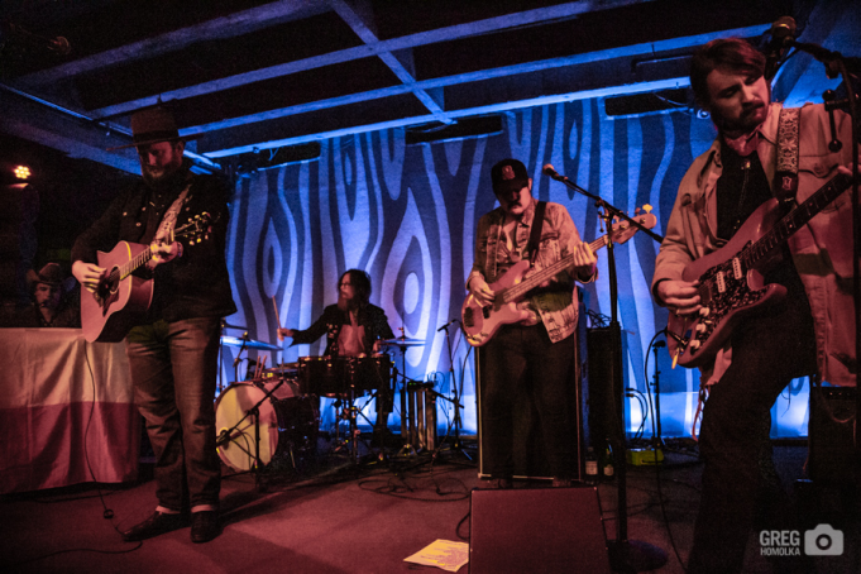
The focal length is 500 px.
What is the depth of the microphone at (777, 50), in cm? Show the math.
Edge pixels: (787, 15), (770, 79)
Actual size across the view ≈ 19.3 cm
Size in pixels = √((787 − 770)² + (79 − 15)²) = 66 px
Distance from the camera = focal length × actual size / size in pixels = 500 × 19.3 / 66 = 146.2 cm
